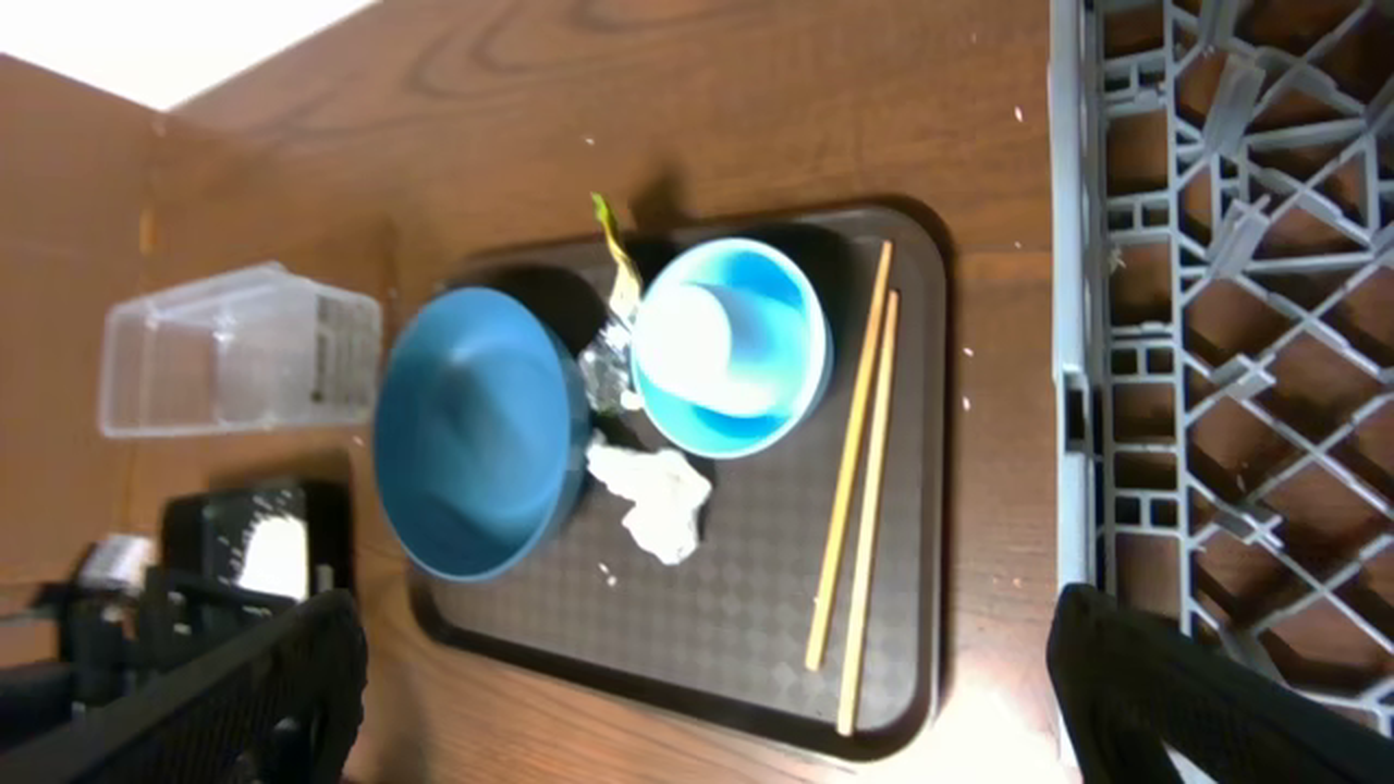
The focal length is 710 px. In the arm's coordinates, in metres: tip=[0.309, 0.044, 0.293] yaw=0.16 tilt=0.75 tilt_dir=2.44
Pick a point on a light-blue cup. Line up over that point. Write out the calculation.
Light-blue cup: at (732, 338)
Going straight down, the gripper lands at: (1011, 521)
Offset right in the image: about -0.110 m
Offset up in the image: about 0.090 m
Image right, in the arm's axes = (cos(yaw), sin(yaw)) = (cos(0.16), sin(0.16)) = (0.987, 0.159)
Image up, in the arm's axes = (-sin(yaw), cos(yaw)) = (-0.159, 0.987)
Move = offset right * image right + offset up * image up = -0.110 * (0.987, 0.159) + 0.090 * (-0.159, 0.987) = (-0.123, 0.071) m
Goal = tip + move = (0.309, 0.044) + (-0.123, 0.071) = (0.186, 0.115) m
Distance to move = sqrt((-0.123)^2 + 0.071^2) = 0.142 m
Lined up before moving (within 0.02 m)? 0.142 >= 0.02, so no
